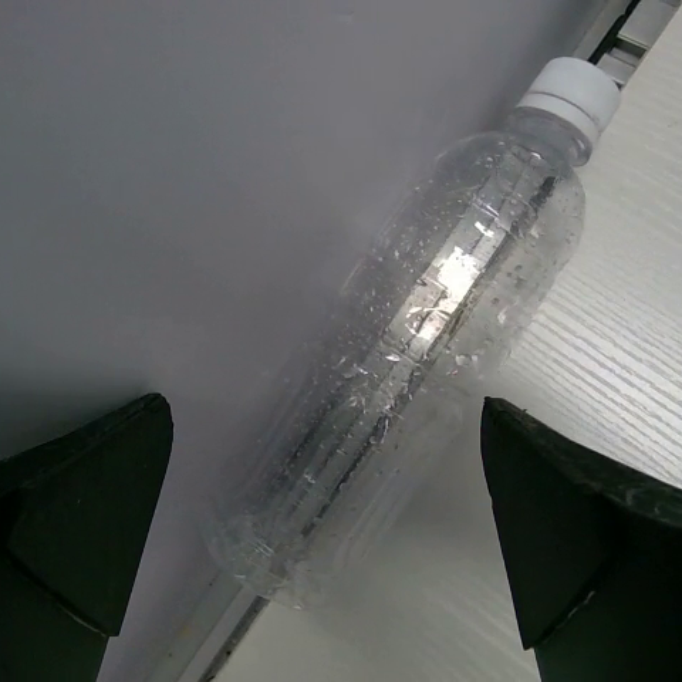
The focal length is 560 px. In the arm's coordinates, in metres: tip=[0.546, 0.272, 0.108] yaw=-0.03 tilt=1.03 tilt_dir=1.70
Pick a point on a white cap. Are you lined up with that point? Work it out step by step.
White cap: pixel (570, 88)
Spot straight below the gripper: (375, 411)
Error right in the image ≈ 0.071 m
Error up in the image ≈ 0.104 m
Image right, in the arm's axes = (cos(yaw), sin(yaw)) = (cos(-0.03), sin(-0.03)) = (1.000, -0.030)
Image up, in the arm's axes = (-sin(yaw), cos(yaw)) = (0.030, 1.000)
Move = error right × image right + error up × image up = 0.071 × (1.000, -0.030) + 0.104 × (0.030, 1.000) = (0.074, 0.102) m
Goal = tip + move = (0.546, 0.272) + (0.074, 0.102) = (0.620, 0.374) m
Length of the move = √(0.074² + 0.102²) = 0.126 m
Lined up (within 0.02 m)? 0.126 ≥ 0.02, so no
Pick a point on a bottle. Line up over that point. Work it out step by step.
Bottle: pixel (434, 309)
Spot straight below the gripper: (375, 411)
Error right in the image ≈ 0.023 m
Error up in the image ≈ 0.038 m
Image right, in the arm's axes = (cos(yaw), sin(yaw)) = (cos(-0.03), sin(-0.03)) = (1.000, -0.030)
Image up, in the arm's axes = (-sin(yaw), cos(yaw)) = (0.030, 1.000)
Move = error right × image right + error up × image up = 0.023 × (1.000, -0.030) + 0.038 × (0.030, 1.000) = (0.024, 0.037) m
Goal = tip + move = (0.546, 0.272) + (0.024, 0.037) = (0.570, 0.309) m
Length of the move = √(0.024² + 0.037²) = 0.044 m
Already lined up (within 0.02 m)? 0.044 ≥ 0.02, so no
